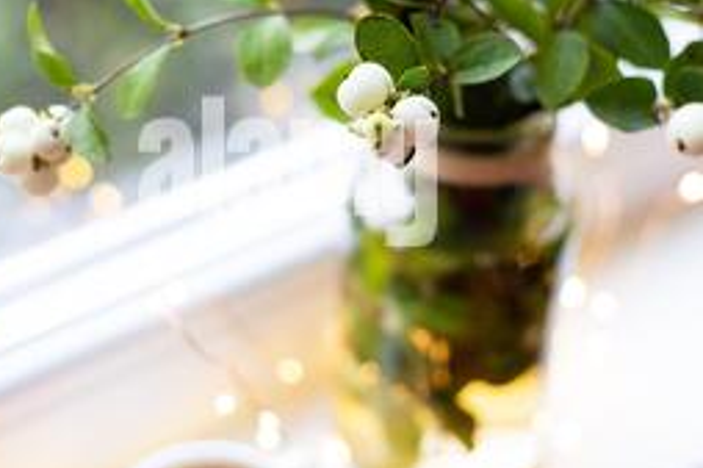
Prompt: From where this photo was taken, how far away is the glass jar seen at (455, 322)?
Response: 0.901 m

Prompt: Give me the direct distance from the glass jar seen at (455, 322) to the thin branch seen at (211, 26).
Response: 0.171 m

